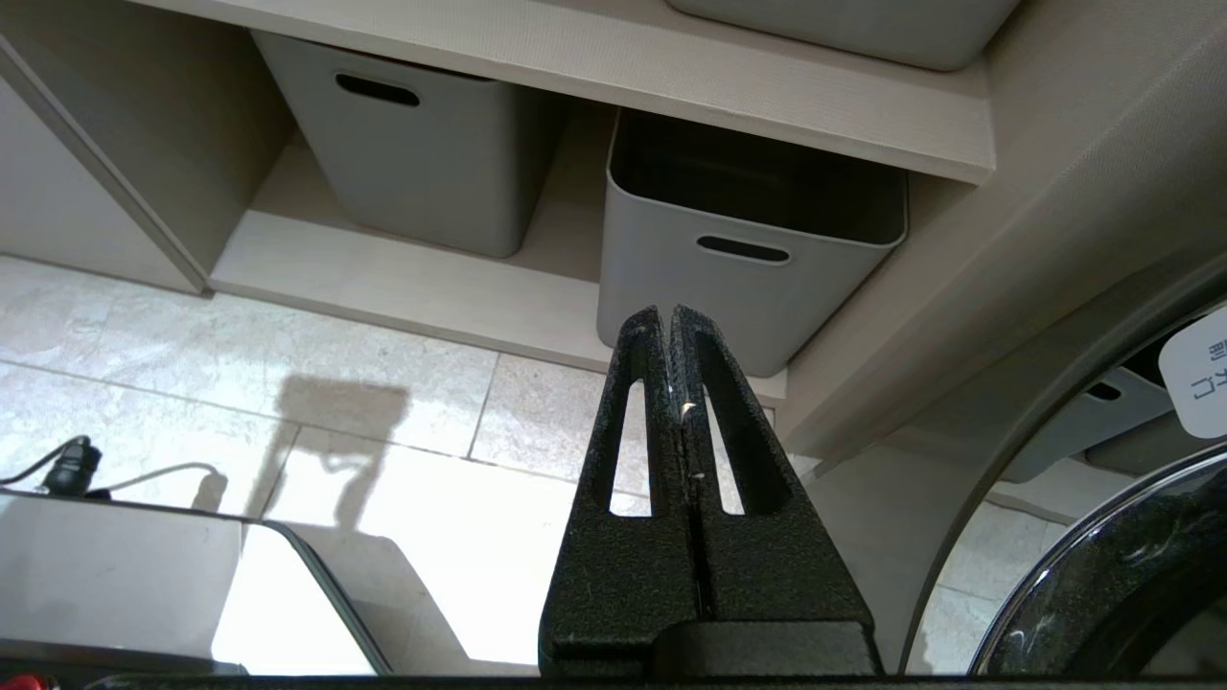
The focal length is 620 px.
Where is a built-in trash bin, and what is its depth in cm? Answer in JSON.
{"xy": [798, 199], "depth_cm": 75.7}
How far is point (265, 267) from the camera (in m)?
0.774
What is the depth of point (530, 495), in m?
0.724
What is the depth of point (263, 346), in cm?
75.9
